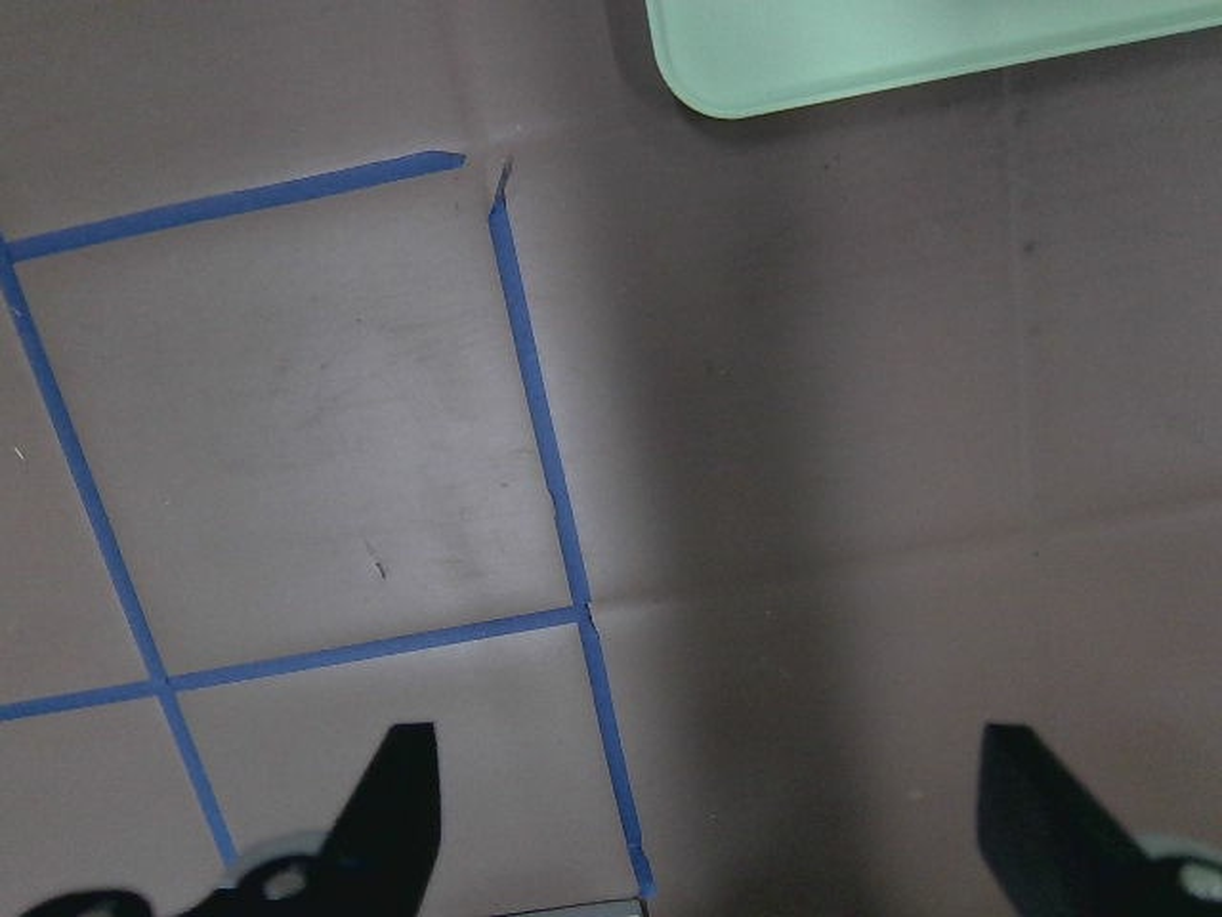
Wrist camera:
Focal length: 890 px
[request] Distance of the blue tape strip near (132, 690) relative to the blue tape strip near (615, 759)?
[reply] Around 27.4 cm, point to point.
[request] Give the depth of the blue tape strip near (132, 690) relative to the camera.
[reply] Approximately 49.4 cm.
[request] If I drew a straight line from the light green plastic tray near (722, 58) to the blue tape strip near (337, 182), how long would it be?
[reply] The distance is about 18.6 cm.
